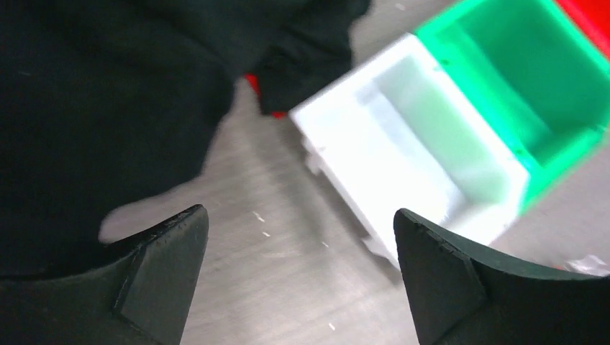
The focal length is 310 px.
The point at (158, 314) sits 9.9cm from the camera.
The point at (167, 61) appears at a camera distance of 12.6cm.
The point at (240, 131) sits 30.1cm from the camera.
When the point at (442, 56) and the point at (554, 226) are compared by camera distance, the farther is the point at (554, 226).
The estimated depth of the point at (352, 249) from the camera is 29.1cm.
